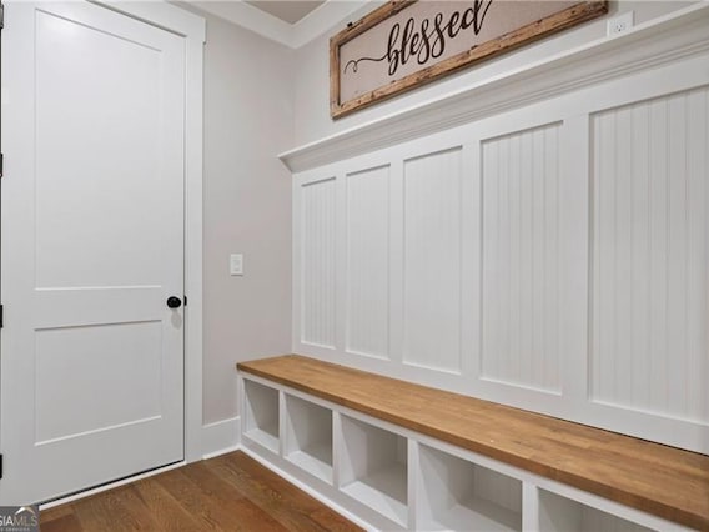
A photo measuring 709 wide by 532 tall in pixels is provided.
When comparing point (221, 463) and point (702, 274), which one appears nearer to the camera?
point (702, 274)

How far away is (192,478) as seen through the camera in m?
2.17

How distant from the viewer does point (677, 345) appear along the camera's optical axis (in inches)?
52.6

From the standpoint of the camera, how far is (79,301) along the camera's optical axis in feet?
6.65

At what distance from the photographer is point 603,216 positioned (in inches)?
58.3

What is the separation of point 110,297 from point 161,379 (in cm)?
49

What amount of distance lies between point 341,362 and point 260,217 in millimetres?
996

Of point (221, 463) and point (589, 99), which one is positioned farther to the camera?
point (221, 463)

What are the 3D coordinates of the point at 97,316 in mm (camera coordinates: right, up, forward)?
(-1202, -237, 2080)

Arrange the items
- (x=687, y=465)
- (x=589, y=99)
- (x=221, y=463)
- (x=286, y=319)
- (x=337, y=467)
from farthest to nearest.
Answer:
(x=286, y=319)
(x=221, y=463)
(x=337, y=467)
(x=589, y=99)
(x=687, y=465)

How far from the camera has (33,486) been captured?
75.1 inches

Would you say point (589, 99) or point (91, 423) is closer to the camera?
point (589, 99)

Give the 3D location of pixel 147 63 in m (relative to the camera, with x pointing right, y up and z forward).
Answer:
(-1.04, 1.02, 2.24)

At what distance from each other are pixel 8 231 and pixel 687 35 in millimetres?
2539

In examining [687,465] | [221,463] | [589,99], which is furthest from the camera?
[221,463]

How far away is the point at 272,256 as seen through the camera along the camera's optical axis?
273cm

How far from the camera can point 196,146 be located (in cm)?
240

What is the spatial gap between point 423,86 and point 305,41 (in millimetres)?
1083

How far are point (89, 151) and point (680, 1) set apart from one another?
93.3 inches

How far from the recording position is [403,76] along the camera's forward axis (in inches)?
85.6

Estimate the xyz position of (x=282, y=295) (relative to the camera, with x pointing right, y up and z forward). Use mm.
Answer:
(-452, -185, 2782)

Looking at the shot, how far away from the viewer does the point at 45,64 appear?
1946 millimetres

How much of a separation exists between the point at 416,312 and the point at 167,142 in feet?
5.06
